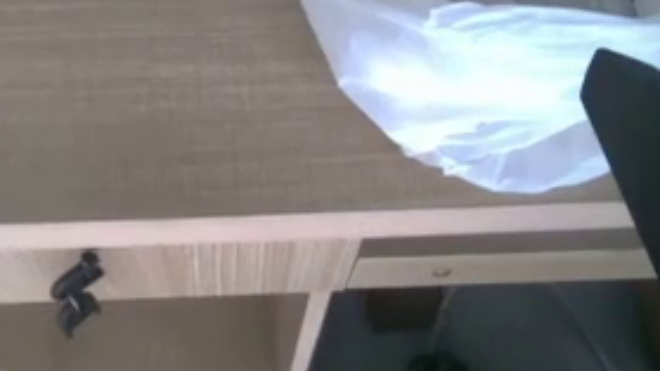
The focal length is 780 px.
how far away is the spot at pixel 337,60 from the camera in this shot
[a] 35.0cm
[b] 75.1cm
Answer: a
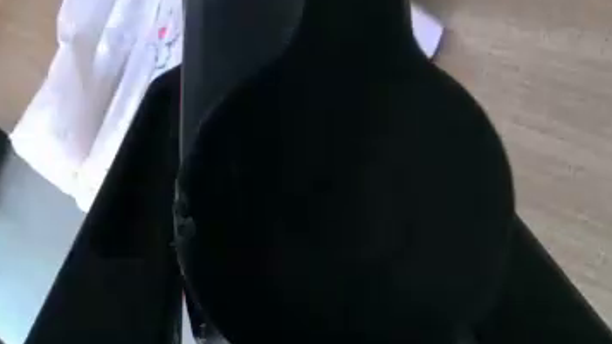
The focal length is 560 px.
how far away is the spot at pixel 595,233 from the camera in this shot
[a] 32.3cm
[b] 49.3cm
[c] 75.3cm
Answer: a
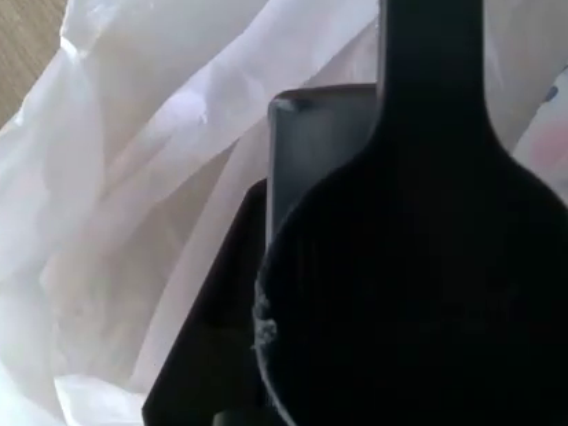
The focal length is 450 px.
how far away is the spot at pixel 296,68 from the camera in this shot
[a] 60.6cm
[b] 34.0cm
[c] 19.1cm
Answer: c
